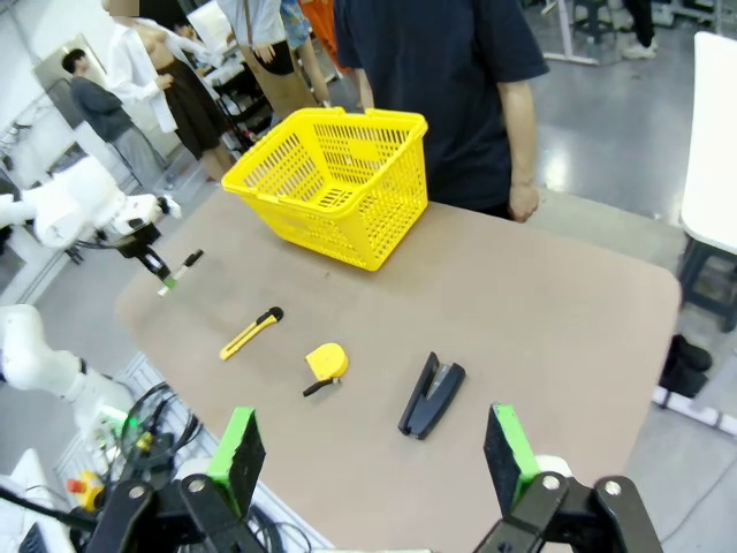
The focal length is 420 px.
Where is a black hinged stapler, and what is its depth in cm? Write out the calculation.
Location: (439, 383)
Edge pixels: (414, 391), (447, 407)
Span in pixels = sqrt((447 - 414)^2 + (407 - 391)^2) = 37 px
Physical span: about 5.0 cm
Distance from the camera = focal length * physical span / span in pixels = 420 * 5.0 / 37 = 56.8 cm
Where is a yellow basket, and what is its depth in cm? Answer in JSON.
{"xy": [334, 179], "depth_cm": 94.3}
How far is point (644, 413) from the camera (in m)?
0.442
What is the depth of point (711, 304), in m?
1.261
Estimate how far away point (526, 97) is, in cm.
77.8
